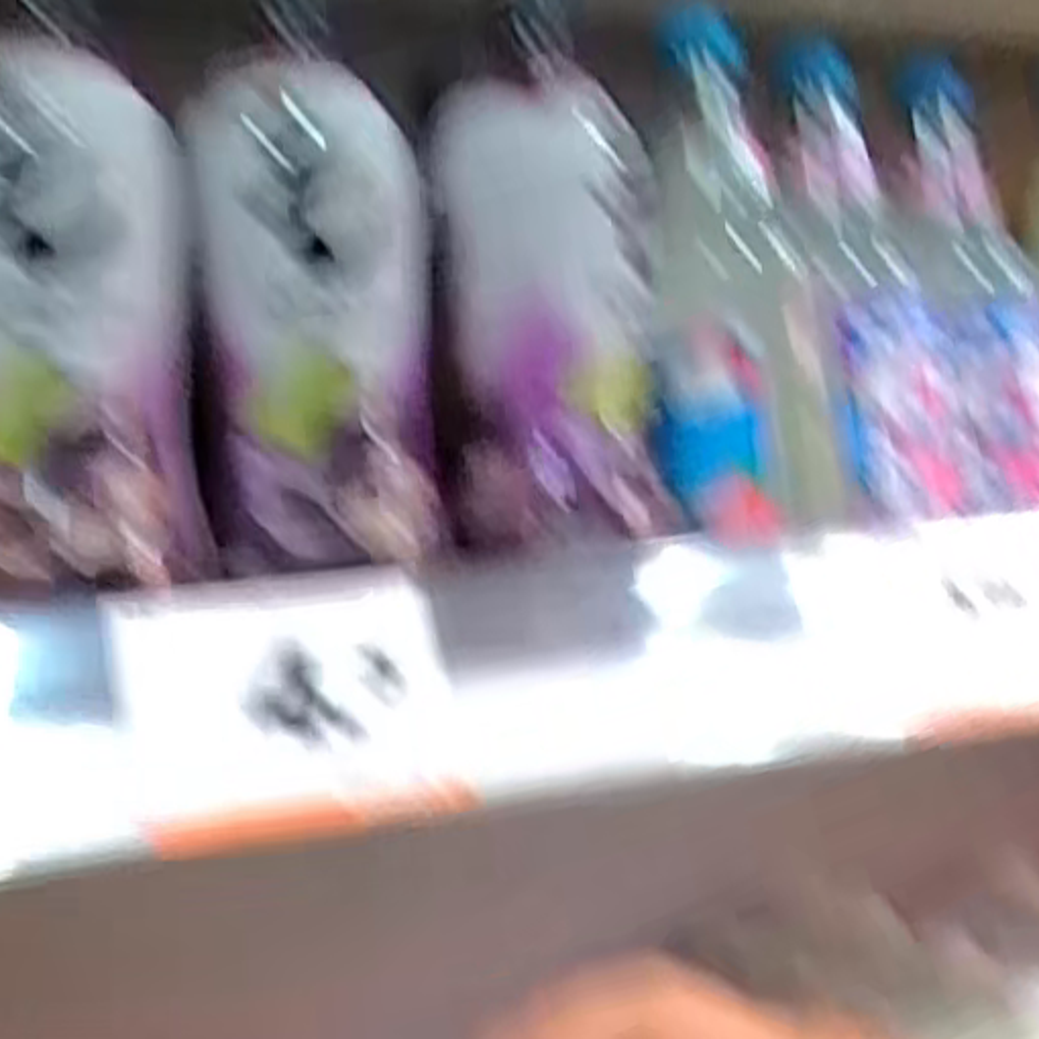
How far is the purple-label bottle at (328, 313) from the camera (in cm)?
37.3
